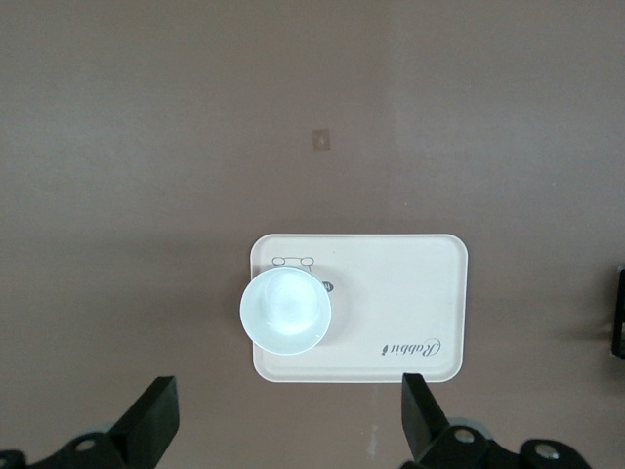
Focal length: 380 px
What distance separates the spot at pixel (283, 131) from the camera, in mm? 519 millimetres, roughly.
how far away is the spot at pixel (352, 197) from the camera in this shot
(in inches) Looks like 20.9 inches.
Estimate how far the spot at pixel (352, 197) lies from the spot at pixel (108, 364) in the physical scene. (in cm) Around 44.2 centimetres.
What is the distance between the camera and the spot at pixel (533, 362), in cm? Approximately 55.7 centimetres.
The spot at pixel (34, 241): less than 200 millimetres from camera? No.
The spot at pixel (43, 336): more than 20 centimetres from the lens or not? Yes.
